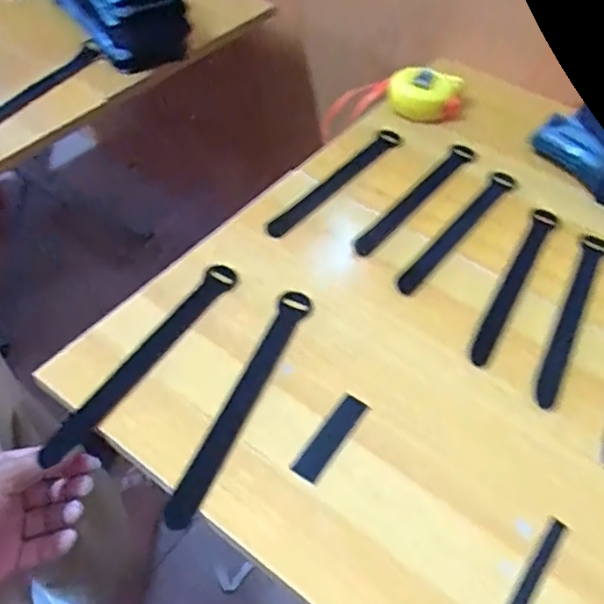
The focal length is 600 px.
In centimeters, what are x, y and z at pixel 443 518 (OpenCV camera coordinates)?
(8.8, 13.4, 37.4)

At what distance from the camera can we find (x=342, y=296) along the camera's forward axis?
481 mm

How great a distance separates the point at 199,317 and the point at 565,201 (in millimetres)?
362

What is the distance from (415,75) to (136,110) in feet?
1.09

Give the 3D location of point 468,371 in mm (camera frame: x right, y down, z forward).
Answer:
(122, 51, 442)

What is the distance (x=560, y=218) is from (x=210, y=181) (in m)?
0.56

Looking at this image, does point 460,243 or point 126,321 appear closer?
point 126,321

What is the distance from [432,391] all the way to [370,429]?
57 mm

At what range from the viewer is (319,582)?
0.35 m

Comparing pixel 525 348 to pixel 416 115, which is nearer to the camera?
pixel 525 348

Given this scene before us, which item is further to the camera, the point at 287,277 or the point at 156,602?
the point at 156,602

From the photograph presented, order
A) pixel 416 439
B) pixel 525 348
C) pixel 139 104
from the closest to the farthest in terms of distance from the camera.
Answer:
pixel 416 439, pixel 525 348, pixel 139 104

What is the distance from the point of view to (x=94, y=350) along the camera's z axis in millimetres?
448

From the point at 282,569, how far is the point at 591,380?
0.844 feet

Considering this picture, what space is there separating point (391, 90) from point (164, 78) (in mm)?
268

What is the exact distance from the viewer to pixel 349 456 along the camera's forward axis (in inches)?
15.45

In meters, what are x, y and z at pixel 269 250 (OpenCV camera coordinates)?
(-0.027, -0.043, 0.511)

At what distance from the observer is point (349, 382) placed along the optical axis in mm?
430

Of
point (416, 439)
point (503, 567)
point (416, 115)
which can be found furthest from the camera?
point (416, 115)

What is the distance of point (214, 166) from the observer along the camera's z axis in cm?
94.0

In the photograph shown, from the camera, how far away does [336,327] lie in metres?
0.46

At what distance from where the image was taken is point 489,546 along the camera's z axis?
14.33 inches

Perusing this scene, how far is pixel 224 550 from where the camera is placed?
80.7 centimetres
